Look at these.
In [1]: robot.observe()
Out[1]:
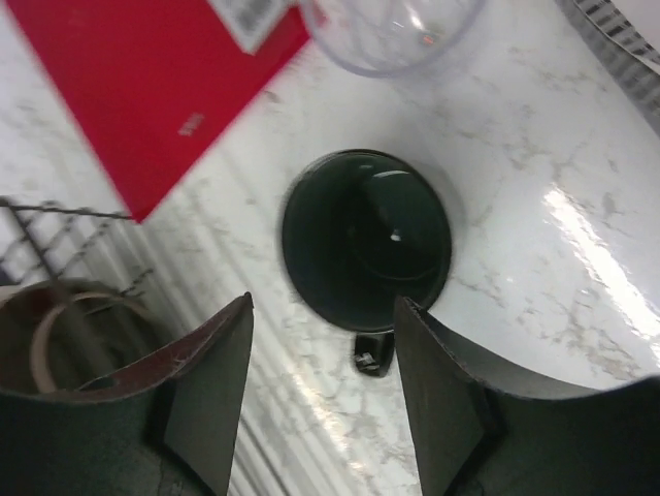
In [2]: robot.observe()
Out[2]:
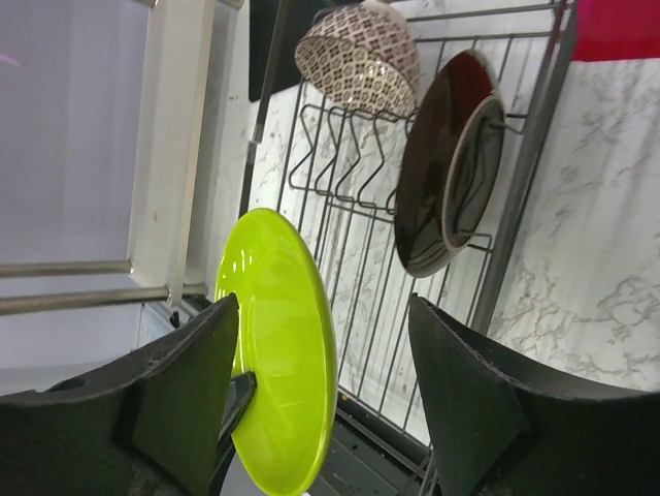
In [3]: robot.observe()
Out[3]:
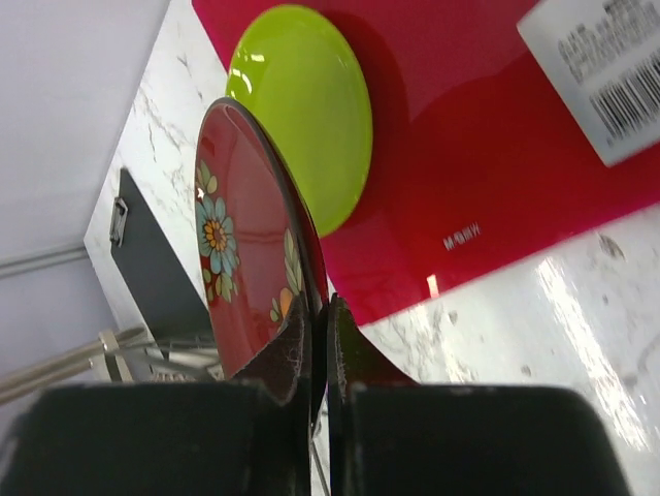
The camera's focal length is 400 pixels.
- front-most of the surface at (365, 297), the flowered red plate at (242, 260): flowered red plate at (242, 260)
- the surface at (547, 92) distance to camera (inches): 7
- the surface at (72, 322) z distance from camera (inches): 31
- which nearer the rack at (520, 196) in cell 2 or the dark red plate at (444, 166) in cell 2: dark red plate
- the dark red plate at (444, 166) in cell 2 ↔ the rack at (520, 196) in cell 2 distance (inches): 5
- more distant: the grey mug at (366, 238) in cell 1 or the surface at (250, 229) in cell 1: surface at (250, 229) in cell 1
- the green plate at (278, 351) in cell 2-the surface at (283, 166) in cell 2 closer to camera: green plate at (278, 351) in cell 2
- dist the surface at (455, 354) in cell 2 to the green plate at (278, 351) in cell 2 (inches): 6
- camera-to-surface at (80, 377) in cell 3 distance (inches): 29
